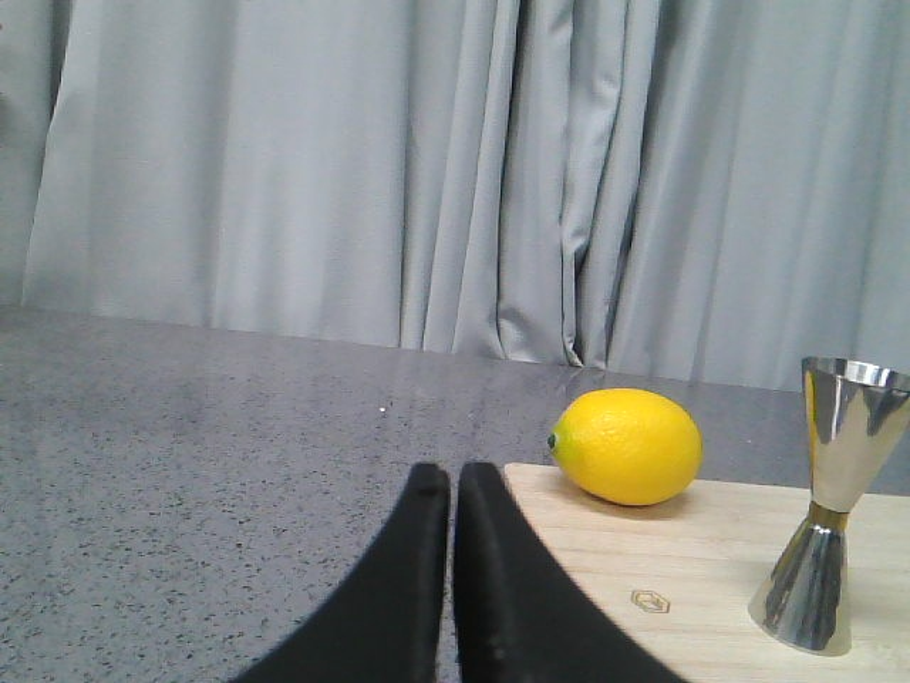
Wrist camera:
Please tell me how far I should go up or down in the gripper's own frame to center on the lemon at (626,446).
4.9 in down

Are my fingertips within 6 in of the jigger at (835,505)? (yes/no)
No

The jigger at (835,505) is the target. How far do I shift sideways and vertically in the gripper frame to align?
6.3 in right, then 4.2 in down

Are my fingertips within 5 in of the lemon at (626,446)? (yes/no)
No

